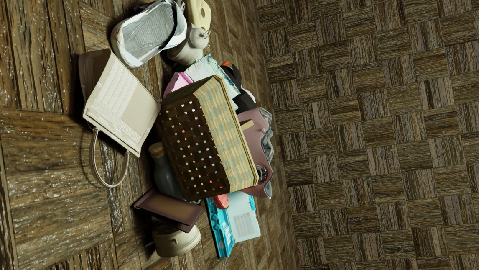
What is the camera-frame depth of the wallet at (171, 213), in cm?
73.0
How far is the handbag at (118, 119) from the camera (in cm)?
64.4
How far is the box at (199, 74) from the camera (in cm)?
100.5
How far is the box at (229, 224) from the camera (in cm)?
114.8
